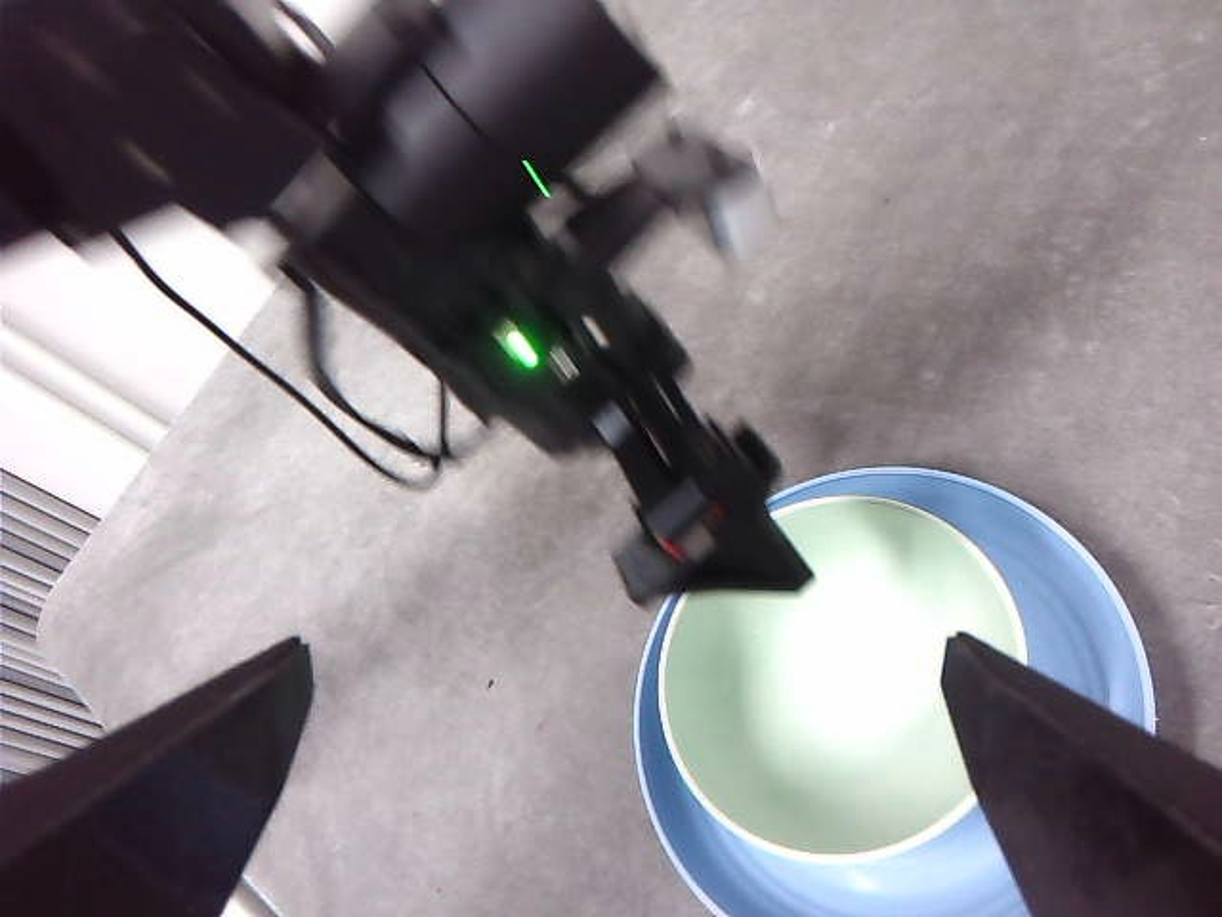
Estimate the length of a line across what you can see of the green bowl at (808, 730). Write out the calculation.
Real span ≈ 13.5 cm
Opposite edges: (773, 848), (897, 503)
Span in the image = √((897 - 773)² + (848 - 503)²) = 367 px
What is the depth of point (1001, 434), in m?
0.391
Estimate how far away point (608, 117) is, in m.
0.214
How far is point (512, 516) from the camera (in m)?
0.514
